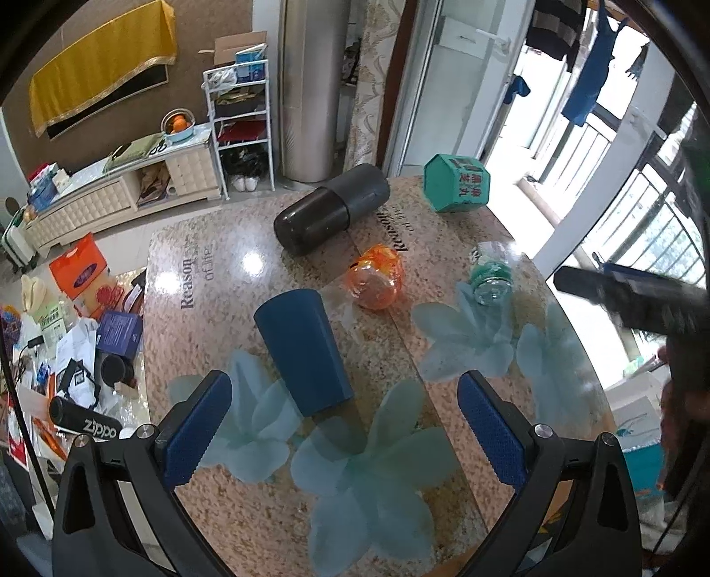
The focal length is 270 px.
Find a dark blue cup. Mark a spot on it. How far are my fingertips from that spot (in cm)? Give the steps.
Where the fingertips would meet: at (348, 366), depth ≈ 13.1 cm
Dark blue cup: at (303, 351), depth ≈ 24.5 cm
Ahead = object depth - fingertip depth = 24.5 - 13.1 = 11.4 cm
Right of the fingertips ≈ -4.2 cm
Down from the fingertips ≈ 1.7 cm
Straight-line distance = √(ahead² + right² + down²) = √(11.4² + (-4.2)² + 1.7²) = 12.3 cm
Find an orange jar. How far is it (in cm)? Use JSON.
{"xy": [375, 283], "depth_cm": 30.9}
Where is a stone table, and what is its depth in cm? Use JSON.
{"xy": [213, 310], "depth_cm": 32.1}
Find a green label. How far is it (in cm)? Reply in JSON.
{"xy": [489, 273], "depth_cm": 33.5}
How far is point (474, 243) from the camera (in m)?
0.440
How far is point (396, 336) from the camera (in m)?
0.331
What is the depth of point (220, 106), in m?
1.053
